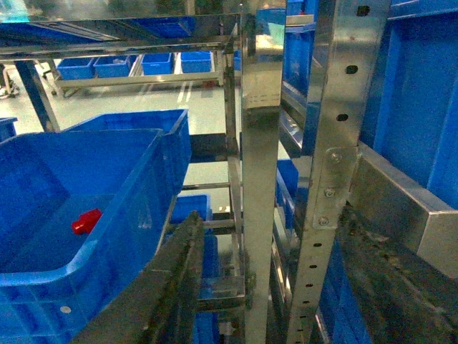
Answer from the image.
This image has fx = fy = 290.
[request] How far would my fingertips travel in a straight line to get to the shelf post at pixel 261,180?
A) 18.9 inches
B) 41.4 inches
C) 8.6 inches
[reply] C
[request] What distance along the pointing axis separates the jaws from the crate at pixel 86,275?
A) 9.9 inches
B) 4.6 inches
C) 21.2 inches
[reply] B
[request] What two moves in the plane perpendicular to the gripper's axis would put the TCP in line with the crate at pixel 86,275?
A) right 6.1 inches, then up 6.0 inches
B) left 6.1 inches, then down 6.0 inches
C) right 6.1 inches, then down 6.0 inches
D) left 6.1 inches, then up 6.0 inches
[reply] B
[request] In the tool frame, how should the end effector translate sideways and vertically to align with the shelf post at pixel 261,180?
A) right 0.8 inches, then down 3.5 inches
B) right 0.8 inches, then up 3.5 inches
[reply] A
